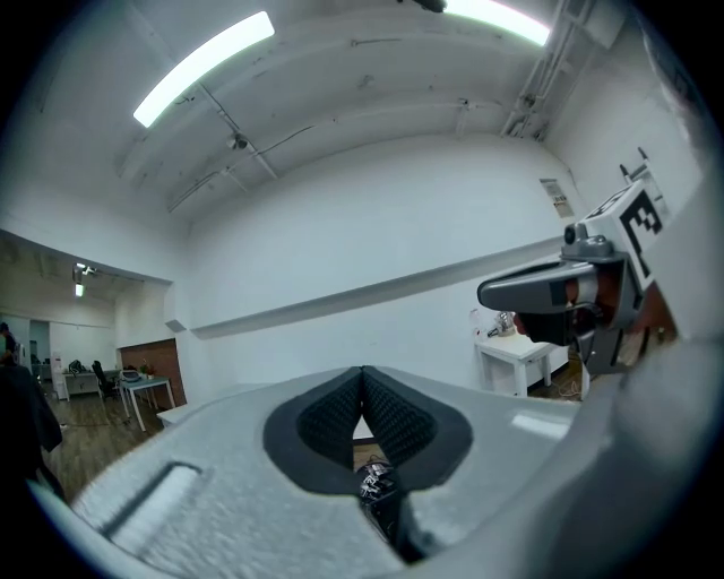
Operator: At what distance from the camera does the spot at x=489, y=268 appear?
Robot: 1.42 metres
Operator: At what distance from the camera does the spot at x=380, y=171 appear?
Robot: 1.58 metres
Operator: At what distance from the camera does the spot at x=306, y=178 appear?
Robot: 1.69 metres
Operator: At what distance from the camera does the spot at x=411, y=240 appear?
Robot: 1.42 metres
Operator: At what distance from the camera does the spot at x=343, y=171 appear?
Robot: 1.64 metres
